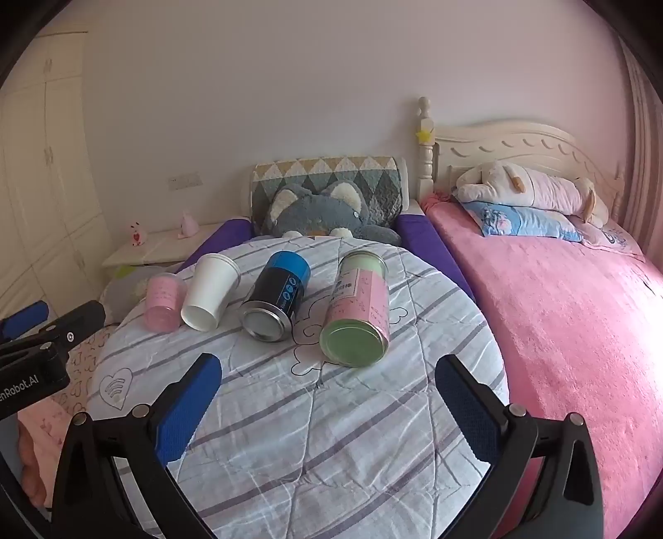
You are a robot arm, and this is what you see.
Which is nearer to the camera, would you say: the spot at pixel (x=477, y=257) or the spot at pixel (x=418, y=177)?
Answer: That would be the spot at pixel (x=477, y=257).
Report the depth value at the spot at pixel (x=490, y=262).
Answer: Approximately 656 millimetres.
Roughly how much farther back than the spot at pixel (x=315, y=263) is the spot at pixel (x=185, y=266)?
Answer: About 342 millimetres further away.
What is the distance between the camera and the spot at pixel (x=488, y=129)?
Answer: The depth is 885 millimetres.
Work out how far the spot at pixel (x=187, y=170) is from the camera's viewpoint.
Answer: Estimated at 1198 millimetres.
Not the pixel distance, the real one: how far is the spot at pixel (x=488, y=129) from the spot at pixel (x=315, y=263)?
Answer: Approximately 1172 millimetres.
